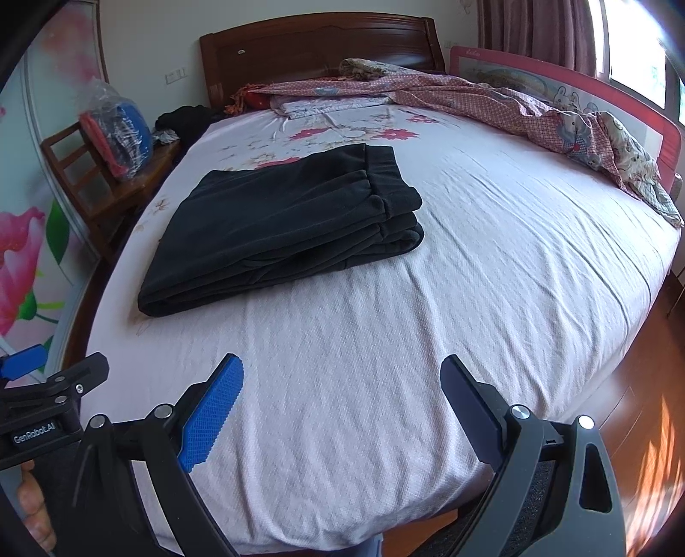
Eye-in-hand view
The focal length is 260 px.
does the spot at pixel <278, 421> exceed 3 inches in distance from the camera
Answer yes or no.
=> yes
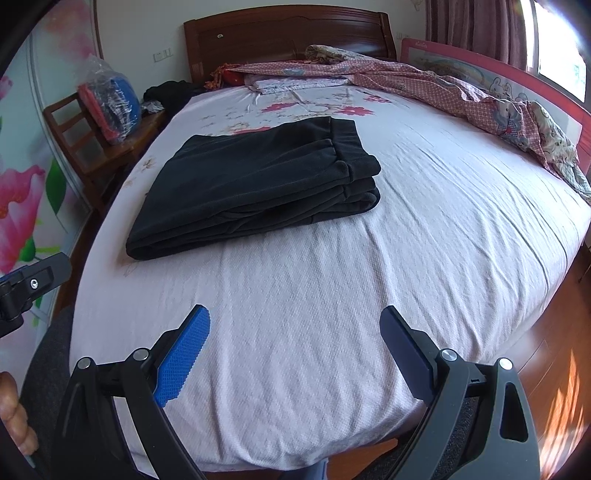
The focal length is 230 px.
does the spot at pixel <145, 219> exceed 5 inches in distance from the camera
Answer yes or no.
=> yes
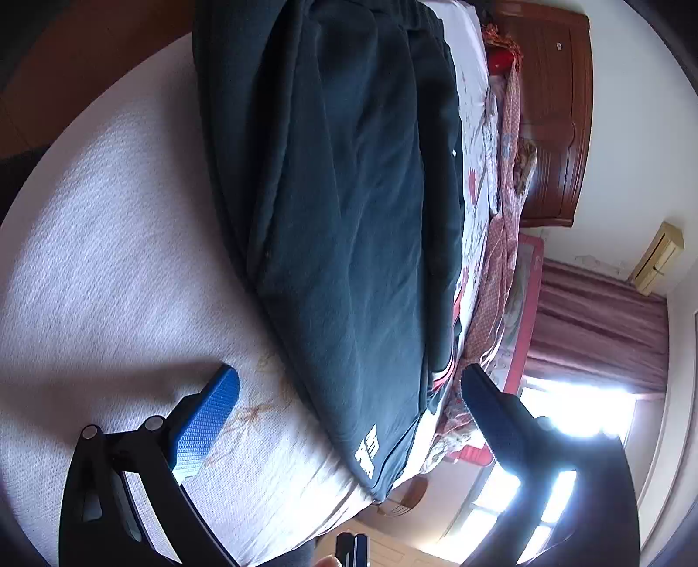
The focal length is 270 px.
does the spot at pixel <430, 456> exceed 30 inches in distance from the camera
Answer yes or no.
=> yes
